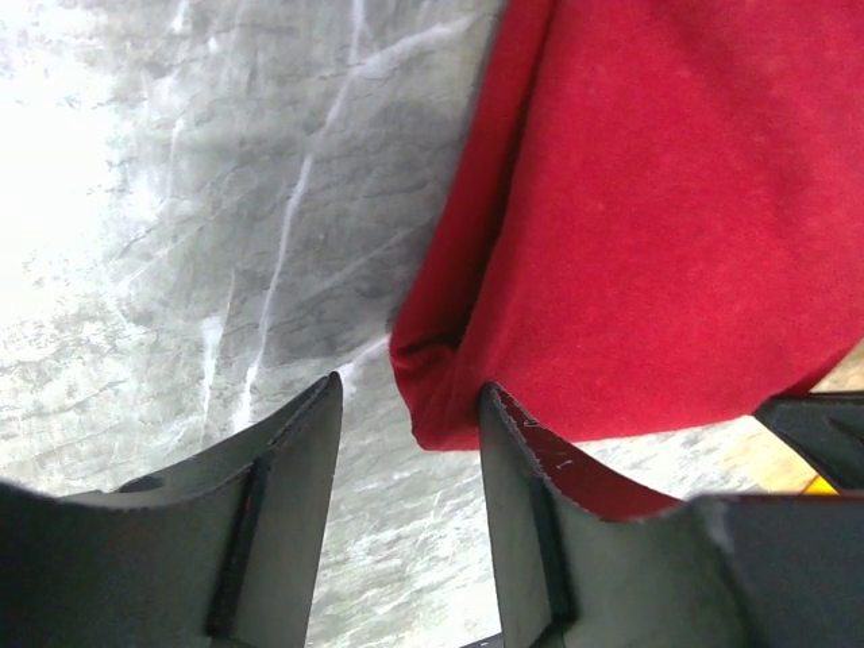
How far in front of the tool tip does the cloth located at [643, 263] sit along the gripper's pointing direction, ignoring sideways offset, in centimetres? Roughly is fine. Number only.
4
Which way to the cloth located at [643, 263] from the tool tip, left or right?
right
